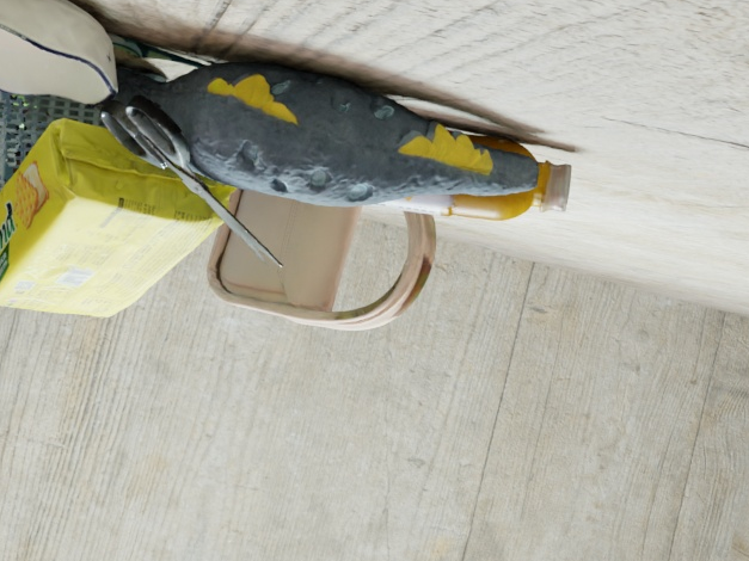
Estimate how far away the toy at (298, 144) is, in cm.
78.3
